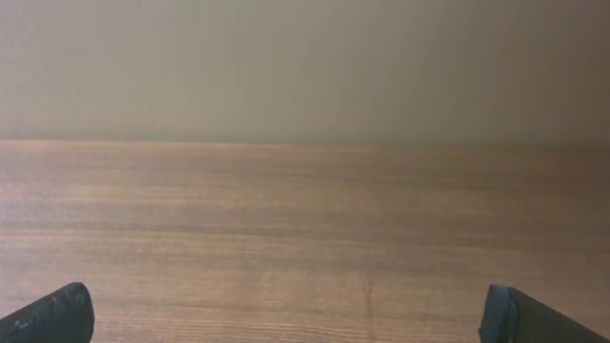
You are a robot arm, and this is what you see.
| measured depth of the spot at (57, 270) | 37.2 cm. |
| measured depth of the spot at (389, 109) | 62.9 cm. |
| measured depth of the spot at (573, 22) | 57.0 cm. |
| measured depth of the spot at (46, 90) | 60.7 cm. |
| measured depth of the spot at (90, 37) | 57.2 cm. |
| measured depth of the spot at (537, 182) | 54.2 cm. |
